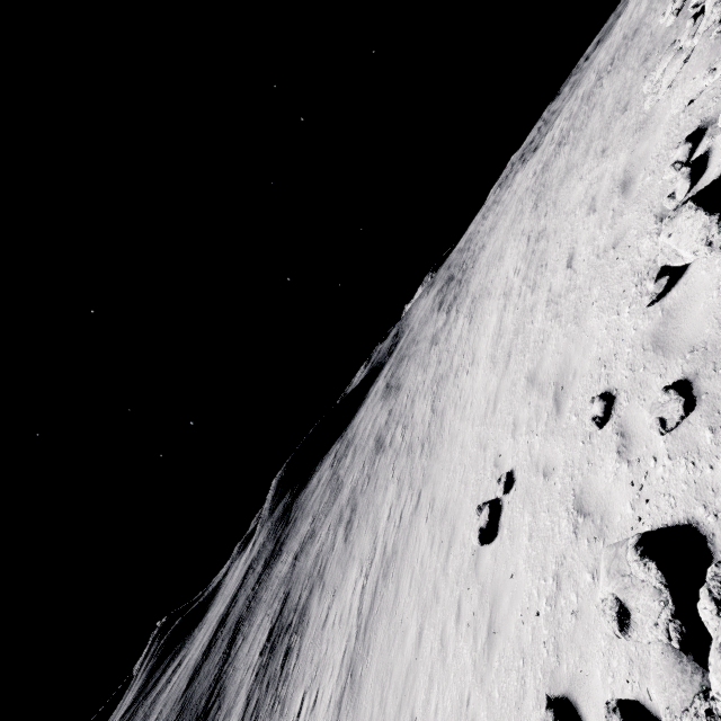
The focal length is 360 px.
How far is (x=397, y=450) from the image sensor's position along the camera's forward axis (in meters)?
27.3

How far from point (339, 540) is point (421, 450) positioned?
17443mm

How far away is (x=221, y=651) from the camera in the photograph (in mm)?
54594

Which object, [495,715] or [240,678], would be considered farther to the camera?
[240,678]

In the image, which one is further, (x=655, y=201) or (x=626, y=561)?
(x=655, y=201)

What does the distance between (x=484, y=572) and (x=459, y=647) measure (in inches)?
63.6

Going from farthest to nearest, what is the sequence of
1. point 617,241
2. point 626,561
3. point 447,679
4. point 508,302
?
point 508,302, point 447,679, point 617,241, point 626,561

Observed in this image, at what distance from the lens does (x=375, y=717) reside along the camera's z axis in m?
11.7

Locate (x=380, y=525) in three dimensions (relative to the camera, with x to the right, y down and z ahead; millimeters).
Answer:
(1239, 10372, 22656)

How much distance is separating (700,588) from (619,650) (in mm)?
1173

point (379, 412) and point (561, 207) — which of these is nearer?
point (561, 207)

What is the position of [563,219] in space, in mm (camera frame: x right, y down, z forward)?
(6117, -4253, 10844)

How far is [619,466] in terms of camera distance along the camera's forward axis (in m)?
4.27

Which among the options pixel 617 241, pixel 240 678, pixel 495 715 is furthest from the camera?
pixel 240 678

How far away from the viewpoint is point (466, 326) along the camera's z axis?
2248 cm

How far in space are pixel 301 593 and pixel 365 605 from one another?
69.8ft

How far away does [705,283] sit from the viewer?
383 cm

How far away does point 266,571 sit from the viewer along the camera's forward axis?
60500 millimetres

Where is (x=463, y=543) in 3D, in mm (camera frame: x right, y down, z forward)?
(2640, 4689, 9234)

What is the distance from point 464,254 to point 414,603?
165 ft

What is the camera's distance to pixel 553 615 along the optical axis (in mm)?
4637

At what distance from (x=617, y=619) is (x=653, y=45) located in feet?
40.1

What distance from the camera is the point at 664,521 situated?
11.0 ft
